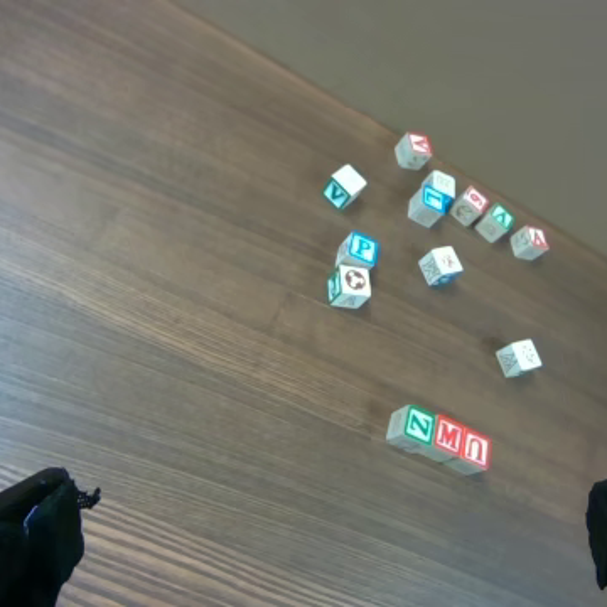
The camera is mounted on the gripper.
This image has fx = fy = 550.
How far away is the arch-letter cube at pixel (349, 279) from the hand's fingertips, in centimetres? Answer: 41.8 cm.
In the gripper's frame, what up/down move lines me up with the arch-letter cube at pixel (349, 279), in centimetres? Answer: 13.0 cm down.
